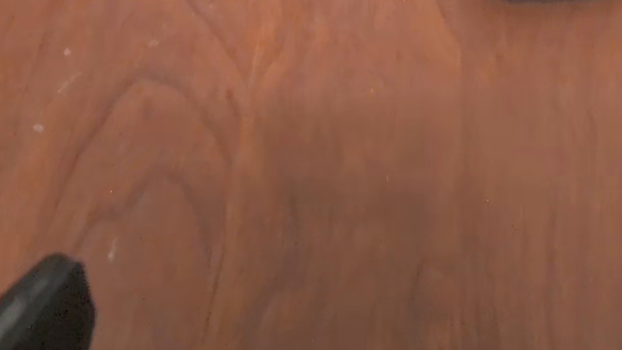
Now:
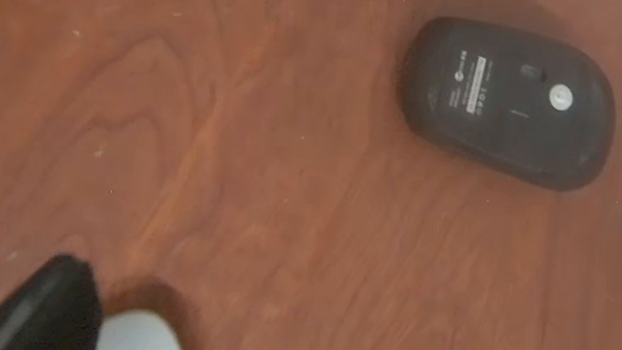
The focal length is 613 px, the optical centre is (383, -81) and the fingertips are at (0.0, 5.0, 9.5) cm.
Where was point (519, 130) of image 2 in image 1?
out of view
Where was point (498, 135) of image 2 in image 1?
out of view
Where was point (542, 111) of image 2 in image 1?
out of view
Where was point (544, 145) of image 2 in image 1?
out of view
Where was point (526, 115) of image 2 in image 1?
out of view
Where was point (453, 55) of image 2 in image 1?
out of view
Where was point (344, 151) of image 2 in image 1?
[434, 77]
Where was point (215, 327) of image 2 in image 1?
out of view
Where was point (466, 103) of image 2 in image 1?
out of view
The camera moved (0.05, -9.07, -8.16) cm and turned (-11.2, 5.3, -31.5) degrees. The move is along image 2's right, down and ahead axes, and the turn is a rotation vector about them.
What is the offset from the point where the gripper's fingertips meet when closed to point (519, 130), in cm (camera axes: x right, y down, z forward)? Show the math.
In image 1: out of view, so can't triangulate
Depth ≈ 26.7 cm
Right of the camera ≈ 5.9 cm
Down from the camera ≈ 8.6 cm
Offset = (right, down, depth) − fingertips = (5.9, 8.6, 26.7) − (0.0, 5.0, 9.5) = (5.9, 3.6, 17.2) cm
If I closed now, would that point be between the fingertips? no
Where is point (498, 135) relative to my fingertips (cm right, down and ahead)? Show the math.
In image 1: out of view, so can't triangulate
Depth ≈ 26.6 cm
Right of the camera ≈ 5.0 cm
Down from the camera ≈ 8.8 cm
Offset = (right, down, depth) − fingertips = (5.0, 8.8, 26.6) − (0.0, 5.0, 9.5) = (5.0, 3.8, 17.1) cm
If I closed now, would that point be between the fingertips? no
